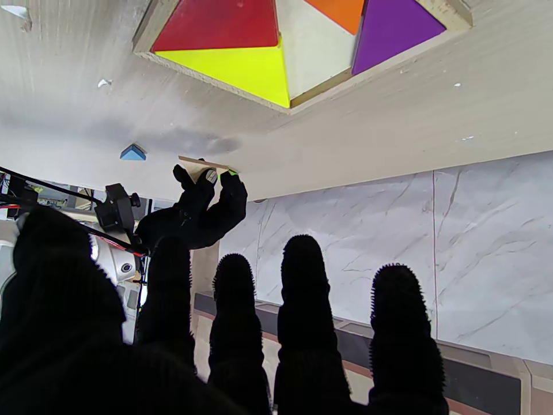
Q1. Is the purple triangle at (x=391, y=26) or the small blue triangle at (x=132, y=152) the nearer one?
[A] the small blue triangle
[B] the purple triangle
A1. B

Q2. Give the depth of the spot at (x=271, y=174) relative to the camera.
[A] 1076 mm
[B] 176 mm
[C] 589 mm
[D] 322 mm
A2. C

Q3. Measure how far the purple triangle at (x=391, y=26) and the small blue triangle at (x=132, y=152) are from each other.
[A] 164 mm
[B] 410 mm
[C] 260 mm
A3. B

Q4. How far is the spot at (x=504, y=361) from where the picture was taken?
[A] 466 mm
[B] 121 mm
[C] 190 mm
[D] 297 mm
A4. A

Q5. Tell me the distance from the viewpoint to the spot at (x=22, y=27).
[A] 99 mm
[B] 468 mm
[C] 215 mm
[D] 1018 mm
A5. C

